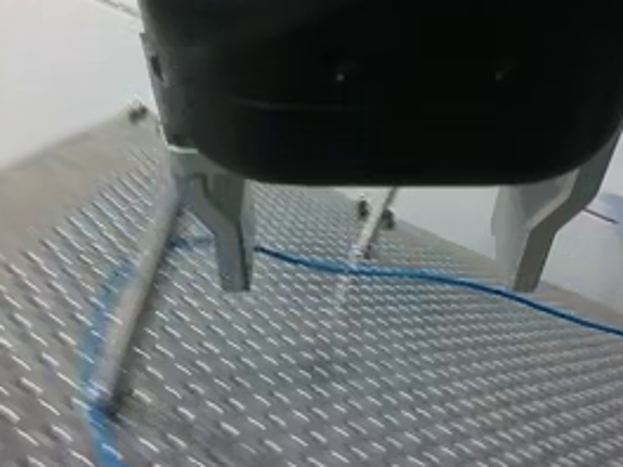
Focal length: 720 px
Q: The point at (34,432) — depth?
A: 26.3 cm.
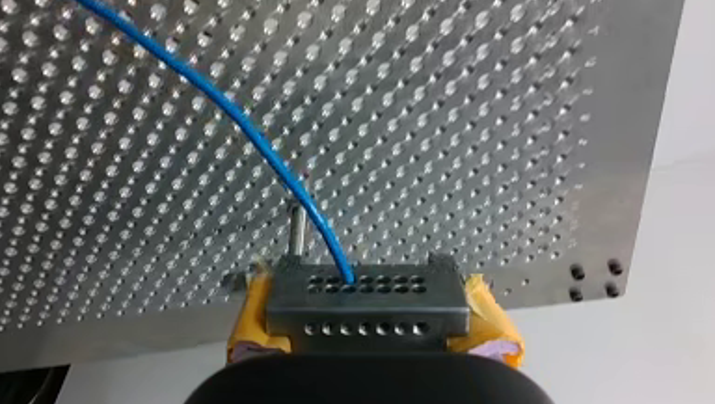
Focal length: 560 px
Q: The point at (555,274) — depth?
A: 47.5 cm.
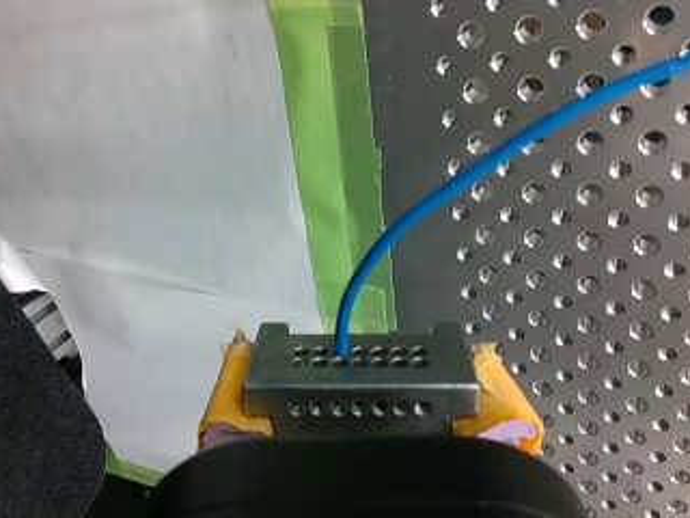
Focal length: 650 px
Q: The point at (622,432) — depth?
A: 29.4 cm.
